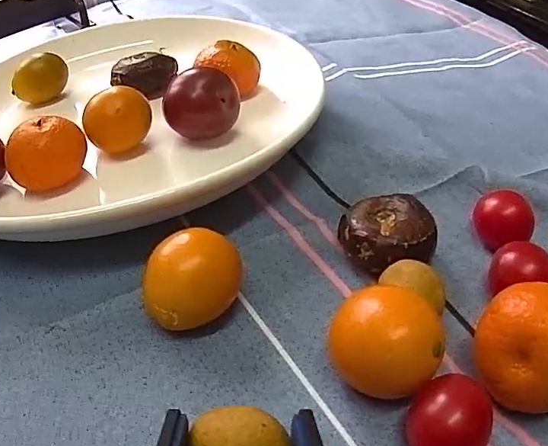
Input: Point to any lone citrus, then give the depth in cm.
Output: (192, 279), 15.7 centimetres
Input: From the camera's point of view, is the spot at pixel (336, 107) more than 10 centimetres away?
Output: yes
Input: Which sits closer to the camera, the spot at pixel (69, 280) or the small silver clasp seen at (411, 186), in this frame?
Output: not in frame
